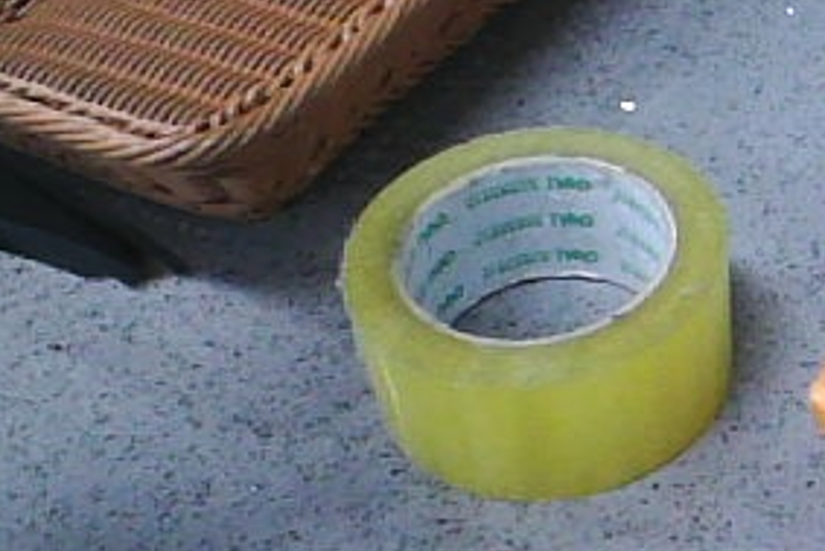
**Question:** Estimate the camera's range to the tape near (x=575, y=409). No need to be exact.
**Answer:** 378 millimeters

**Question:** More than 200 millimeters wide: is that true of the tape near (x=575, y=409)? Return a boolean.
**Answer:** false

